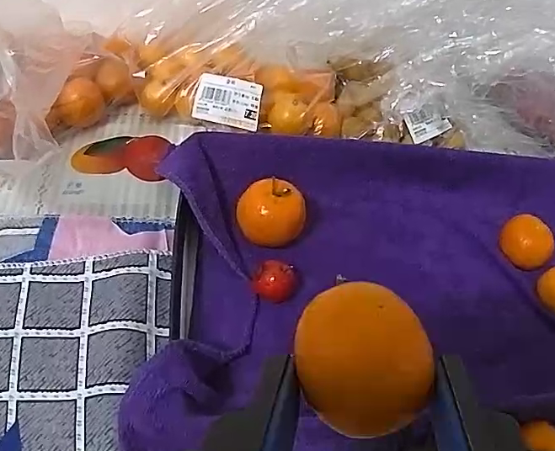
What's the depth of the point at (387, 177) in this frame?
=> 0.375 m.
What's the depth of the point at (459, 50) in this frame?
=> 0.370 m.
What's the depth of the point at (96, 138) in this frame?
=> 0.392 m.
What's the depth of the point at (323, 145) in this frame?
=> 0.363 m.
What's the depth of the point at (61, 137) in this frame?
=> 0.386 m.
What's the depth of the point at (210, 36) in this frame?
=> 0.382 m.
